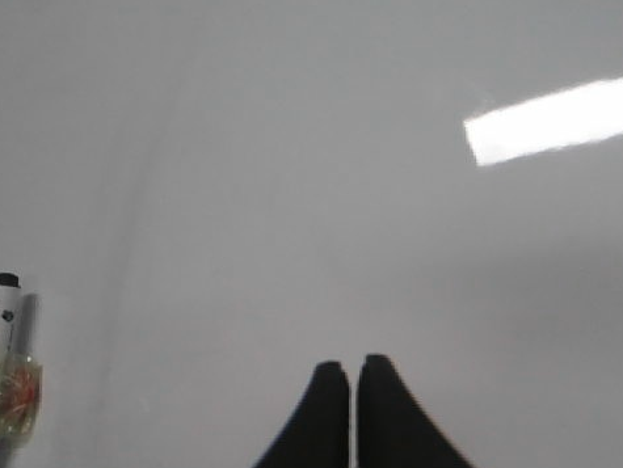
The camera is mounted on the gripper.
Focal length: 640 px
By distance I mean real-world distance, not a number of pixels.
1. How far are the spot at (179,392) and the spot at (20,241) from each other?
They're about 16.4cm apart.
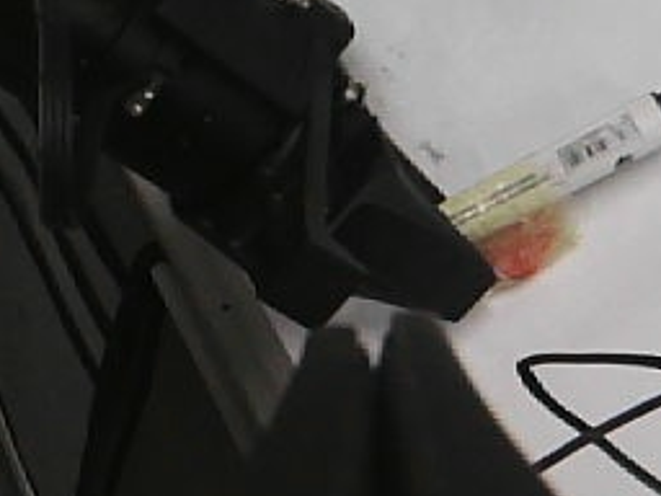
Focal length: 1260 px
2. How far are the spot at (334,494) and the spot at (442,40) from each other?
They're about 36.5cm apart.
